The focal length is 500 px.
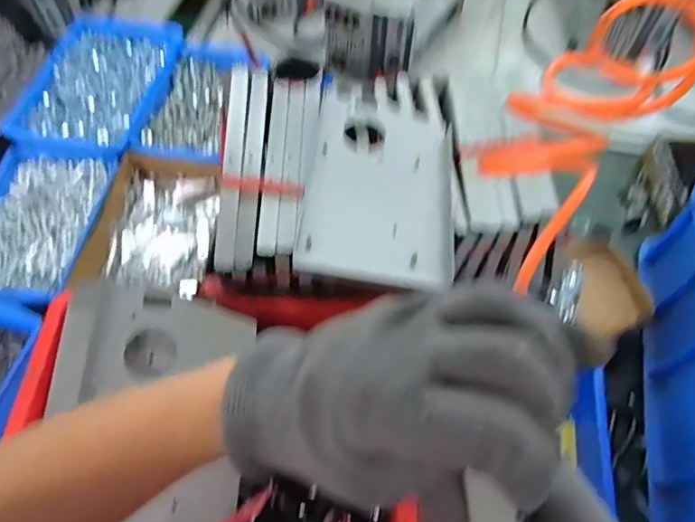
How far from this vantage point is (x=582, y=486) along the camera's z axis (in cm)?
30.8

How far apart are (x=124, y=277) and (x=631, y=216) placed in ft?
2.544

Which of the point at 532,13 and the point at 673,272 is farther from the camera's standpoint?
the point at 532,13

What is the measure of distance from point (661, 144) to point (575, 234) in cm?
20.1

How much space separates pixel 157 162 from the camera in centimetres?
79.2

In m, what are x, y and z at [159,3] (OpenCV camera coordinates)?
(-0.448, -0.610, 1.195)

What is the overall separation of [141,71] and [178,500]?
0.731 m

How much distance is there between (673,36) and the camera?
36.61 inches

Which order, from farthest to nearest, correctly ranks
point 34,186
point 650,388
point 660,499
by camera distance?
point 34,186 → point 650,388 → point 660,499

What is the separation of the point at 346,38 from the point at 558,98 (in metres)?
0.643

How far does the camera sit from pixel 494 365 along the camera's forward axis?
15.8cm

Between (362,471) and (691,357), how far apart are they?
1.795 ft

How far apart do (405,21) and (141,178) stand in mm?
506

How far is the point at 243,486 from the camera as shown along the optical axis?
1.563ft

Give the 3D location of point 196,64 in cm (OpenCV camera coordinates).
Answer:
(-26.8, -34.6, 89.1)

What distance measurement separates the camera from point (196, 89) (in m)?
0.877

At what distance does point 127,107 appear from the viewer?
2.737 ft

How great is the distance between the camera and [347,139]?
63.7cm

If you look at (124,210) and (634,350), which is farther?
(124,210)

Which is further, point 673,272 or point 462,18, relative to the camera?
point 462,18

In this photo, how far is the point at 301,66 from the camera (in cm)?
80.0

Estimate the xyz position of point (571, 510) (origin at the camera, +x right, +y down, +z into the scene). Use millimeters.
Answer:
(134, 150, 304)

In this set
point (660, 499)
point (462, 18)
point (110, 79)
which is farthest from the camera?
point (462, 18)
